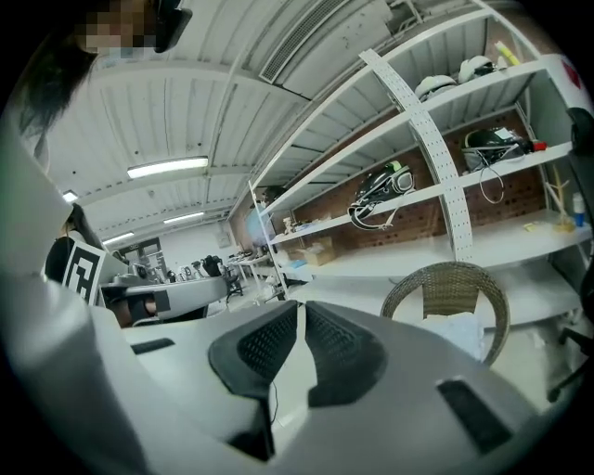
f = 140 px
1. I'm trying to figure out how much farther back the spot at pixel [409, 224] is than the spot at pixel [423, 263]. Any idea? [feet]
1.5 feet.
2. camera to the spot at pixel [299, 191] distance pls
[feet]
4.7 feet.
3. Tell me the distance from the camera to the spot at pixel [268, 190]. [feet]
5.8 feet.
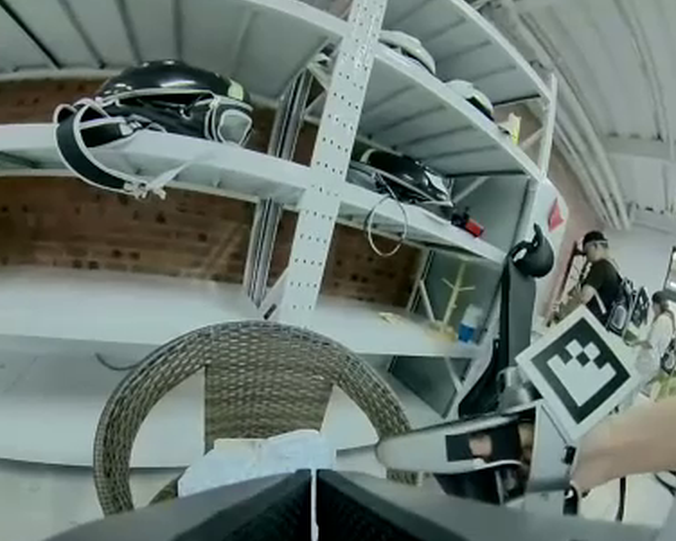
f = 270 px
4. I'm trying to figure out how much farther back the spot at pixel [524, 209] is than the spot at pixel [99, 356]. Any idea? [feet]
1.0 feet.
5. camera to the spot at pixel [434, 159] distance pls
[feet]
4.6 feet.
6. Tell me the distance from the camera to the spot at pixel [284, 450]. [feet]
1.5 feet.
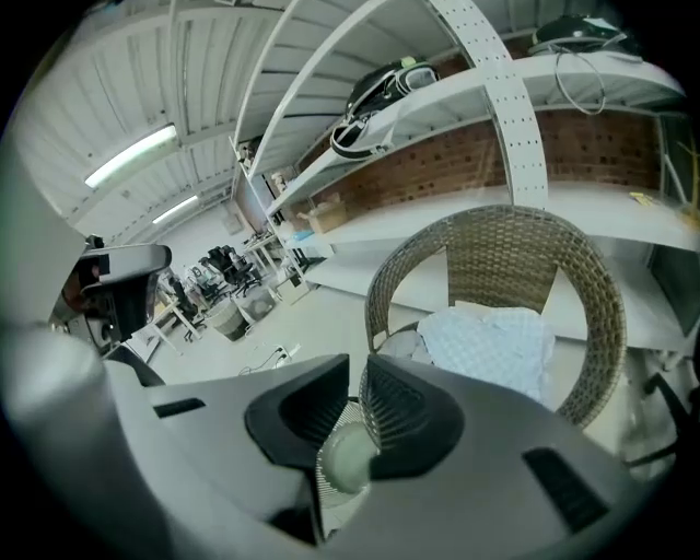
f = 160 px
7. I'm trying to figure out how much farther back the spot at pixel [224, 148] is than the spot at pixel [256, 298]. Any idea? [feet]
1.4 feet.
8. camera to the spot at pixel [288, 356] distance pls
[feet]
3.5 feet.
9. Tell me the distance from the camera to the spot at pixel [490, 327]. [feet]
1.0 feet.
